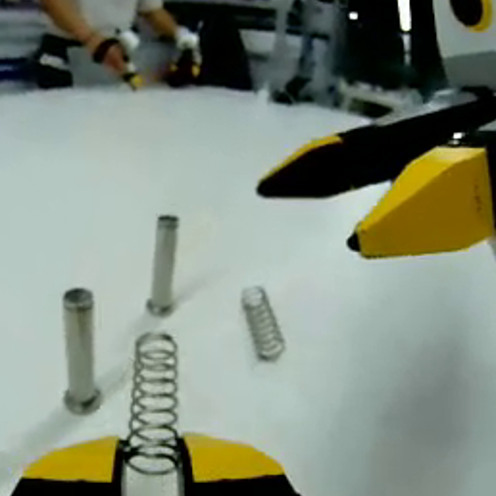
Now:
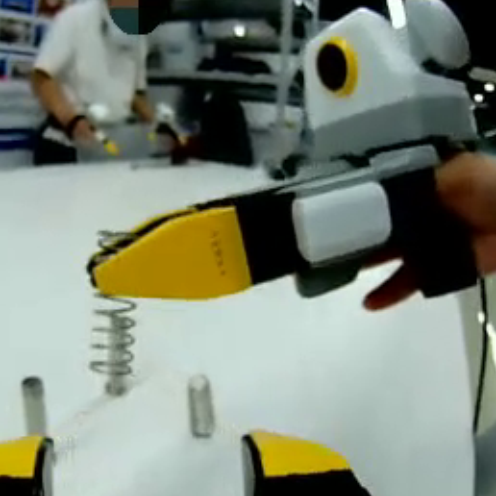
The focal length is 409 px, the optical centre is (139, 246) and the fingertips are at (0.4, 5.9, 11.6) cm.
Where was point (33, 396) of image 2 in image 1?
[78, 313]
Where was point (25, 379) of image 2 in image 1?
[67, 292]
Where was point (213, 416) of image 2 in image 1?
[279, 335]
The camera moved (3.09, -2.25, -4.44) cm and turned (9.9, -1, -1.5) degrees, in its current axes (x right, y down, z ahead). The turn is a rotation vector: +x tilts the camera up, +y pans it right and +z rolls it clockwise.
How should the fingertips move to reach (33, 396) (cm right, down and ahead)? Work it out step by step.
Same point in image 1: (78, 313)
Lens distortion: too large to triangulate
Depth ≈ 18.5 cm
Right of the camera ≈ -5.2 cm
Down from the camera ≈ 7.4 cm
Offset = (right, down, depth) − fingertips = (-5.2, 7.4, 18.5) − (0.4, 5.9, 11.6) = (-5.6, 1.5, 6.9) cm
Between the fingers? no
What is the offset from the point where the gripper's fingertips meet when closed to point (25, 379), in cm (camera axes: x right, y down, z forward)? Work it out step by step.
Same point in image 1: (67, 292)
Lens distortion: too large to triangulate
Depth ≈ 19.0 cm
Right of the camera ≈ -5.6 cm
Down from the camera ≈ 6.6 cm
Offset = (right, down, depth) − fingertips = (-5.6, 6.6, 19.0) − (0.4, 5.9, 11.6) = (-6.0, 0.7, 7.4) cm
Between the fingers? no
